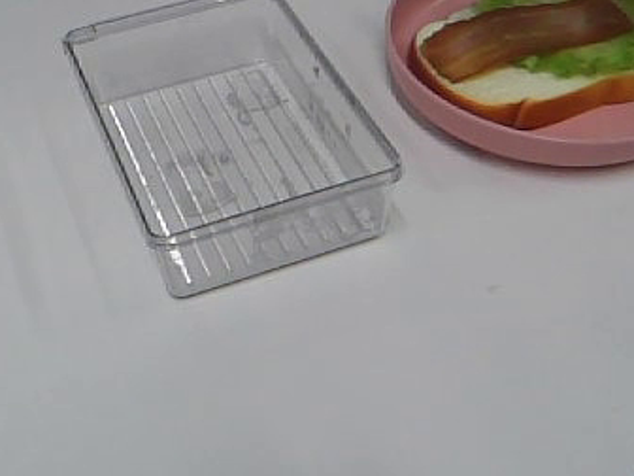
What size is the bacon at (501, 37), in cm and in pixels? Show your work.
Actual size ≈ 12.6 cm
Edges: (427, 59), (618, 5)
Size in the image = √((618 - 427)² + (59 - 5)²) = 198 px
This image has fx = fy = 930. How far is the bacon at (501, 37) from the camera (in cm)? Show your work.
Distance from the camera = focal length · actual size / size in the image = 930 · 12.6 / 198 = 59.2 cm
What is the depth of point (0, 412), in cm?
43.5
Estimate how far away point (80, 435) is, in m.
0.425
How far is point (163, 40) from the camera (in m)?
0.571
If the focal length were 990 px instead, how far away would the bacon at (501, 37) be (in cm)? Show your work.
Distance from the camera = focal length · actual size / size in the image = 990 · 12.6 / 198 = 63.0 cm
